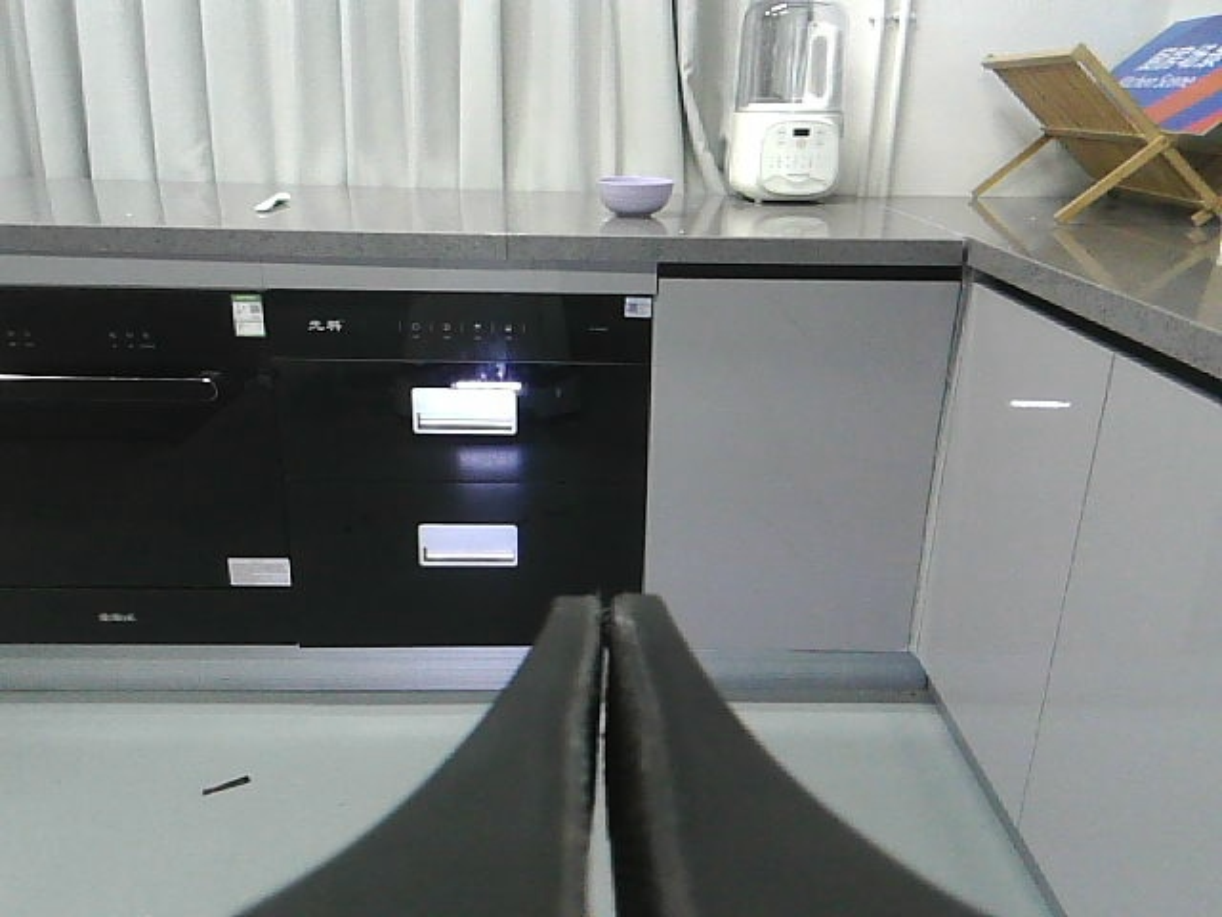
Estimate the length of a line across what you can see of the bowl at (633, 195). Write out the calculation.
Actual size ≈ 11.4 cm
Opposite edges: (600, 195), (669, 195)
Apparent size = 669 - 600 = 69 px
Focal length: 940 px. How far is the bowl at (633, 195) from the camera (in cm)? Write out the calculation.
Distance = focal length × actual size / apparent size = 940 × 11.4 / 69 = 155.3 cm
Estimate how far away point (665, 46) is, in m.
1.91
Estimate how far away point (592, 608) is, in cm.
11.0
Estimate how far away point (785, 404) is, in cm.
151.0
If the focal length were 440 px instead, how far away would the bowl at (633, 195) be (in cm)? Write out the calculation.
Distance = focal length × actual size / apparent size = 440 × 11.4 / 69 = 72.7 cm
